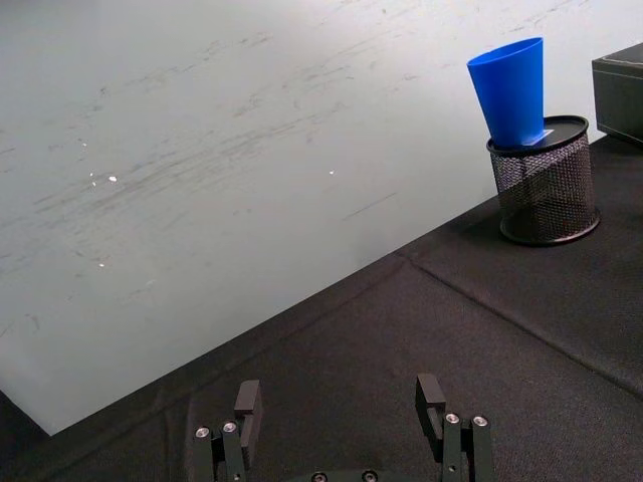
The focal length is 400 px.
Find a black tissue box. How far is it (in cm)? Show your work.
Location: (617, 70)
Edges: (617, 52), (617, 137)
Size in pixels = 137 - 52 = 85 px
Real size ~ 10.2 cm
Depth = focal length * real size / size in pixels = 400 * 10.2 / 85 = 48.0 cm
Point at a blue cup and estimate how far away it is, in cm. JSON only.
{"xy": [507, 72], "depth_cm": 32.8}
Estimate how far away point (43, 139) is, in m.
0.553
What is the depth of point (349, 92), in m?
0.659
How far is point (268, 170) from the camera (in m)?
0.659
